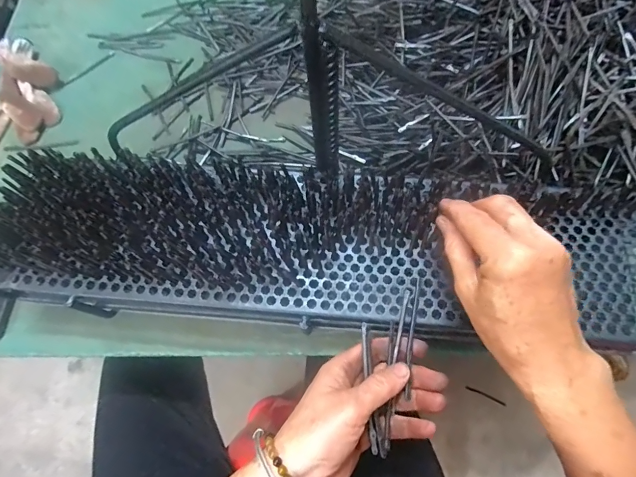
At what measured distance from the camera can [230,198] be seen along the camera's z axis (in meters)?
0.34

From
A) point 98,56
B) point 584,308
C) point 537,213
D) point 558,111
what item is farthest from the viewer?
point 98,56

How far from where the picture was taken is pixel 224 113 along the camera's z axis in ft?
1.62

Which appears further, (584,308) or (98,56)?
(98,56)

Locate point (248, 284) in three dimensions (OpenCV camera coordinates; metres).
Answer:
(-0.061, 0.041, 0.323)

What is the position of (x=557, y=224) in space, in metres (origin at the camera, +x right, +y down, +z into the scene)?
(0.218, -0.013, 0.323)

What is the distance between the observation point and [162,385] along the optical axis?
0.49 meters

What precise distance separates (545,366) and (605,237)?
0.607ft

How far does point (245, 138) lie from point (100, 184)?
19.6 cm

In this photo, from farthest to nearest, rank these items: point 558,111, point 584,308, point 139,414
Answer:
1. point 139,414
2. point 558,111
3. point 584,308

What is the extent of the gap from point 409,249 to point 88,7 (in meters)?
0.65

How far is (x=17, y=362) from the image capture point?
979 millimetres

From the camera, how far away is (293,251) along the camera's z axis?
1.081 feet

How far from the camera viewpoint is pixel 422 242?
32.2cm

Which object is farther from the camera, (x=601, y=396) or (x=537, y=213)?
(x=537, y=213)

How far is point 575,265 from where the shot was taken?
30.8cm

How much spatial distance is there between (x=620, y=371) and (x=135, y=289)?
42.10 inches

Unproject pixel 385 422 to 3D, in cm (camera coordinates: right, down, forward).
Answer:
(5.3, 14.3, 28.0)

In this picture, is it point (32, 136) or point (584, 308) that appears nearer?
point (584, 308)

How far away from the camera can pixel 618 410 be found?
0.21 metres

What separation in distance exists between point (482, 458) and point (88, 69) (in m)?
1.08

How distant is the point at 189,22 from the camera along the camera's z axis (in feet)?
1.85

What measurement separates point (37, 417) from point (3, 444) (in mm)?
107
